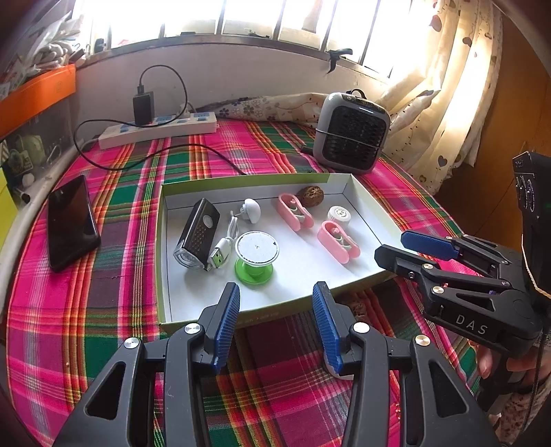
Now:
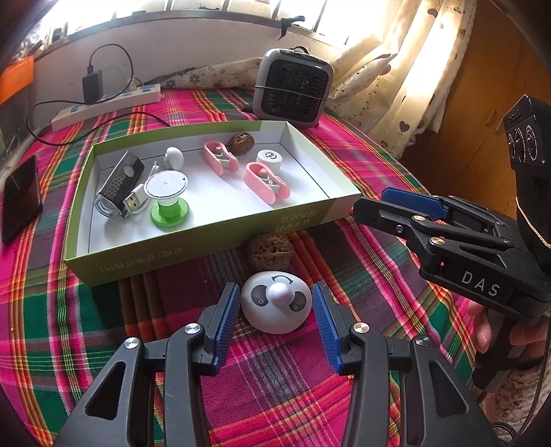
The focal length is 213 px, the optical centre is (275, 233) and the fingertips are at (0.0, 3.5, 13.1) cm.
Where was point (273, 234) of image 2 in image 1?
[354, 299]
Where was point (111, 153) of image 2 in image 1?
[180, 195]
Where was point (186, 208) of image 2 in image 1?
[271, 268]
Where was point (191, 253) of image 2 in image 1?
[282, 315]
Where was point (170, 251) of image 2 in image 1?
[267, 315]
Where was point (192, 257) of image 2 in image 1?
[280, 316]
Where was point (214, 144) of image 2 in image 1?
[287, 197]
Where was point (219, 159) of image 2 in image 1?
[295, 214]
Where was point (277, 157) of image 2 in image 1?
[347, 215]
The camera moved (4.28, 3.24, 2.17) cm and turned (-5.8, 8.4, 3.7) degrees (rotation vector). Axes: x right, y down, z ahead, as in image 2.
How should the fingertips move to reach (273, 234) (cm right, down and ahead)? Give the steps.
In image 1: (354, 299)
Lens distortion: too large to triangulate
Depth by eye ~ 14.3 cm
Right of the camera = (x - centre x) * depth / focal length = (273 - 275) * 14.3 / 213 = -0.1 cm
Down from the camera = (y - centre y) * depth / focal length = (234 - 233) * 14.3 / 213 = 0.1 cm
From the fingertips = (right, down, depth) - fingertips = (-0.1, 0.1, 14.3) - (0.0, 3.5, 13.1) = (-0.1, -3.4, 1.2) cm
Between the fingers? no
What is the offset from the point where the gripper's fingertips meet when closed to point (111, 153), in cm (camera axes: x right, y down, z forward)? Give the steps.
In image 1: (180, 195)
Lens distortion: too large to triangulate
Depth by eye ~ 16.4 cm
Right of the camera ~ -17.5 cm
Down from the camera ~ -8.5 cm
From the fingertips = (right, down, depth) - fingertips = (-17.5, -8.5, 16.4) - (0.0, 3.5, 13.1) = (-17.5, -12.0, 3.3) cm
Between the fingers? no
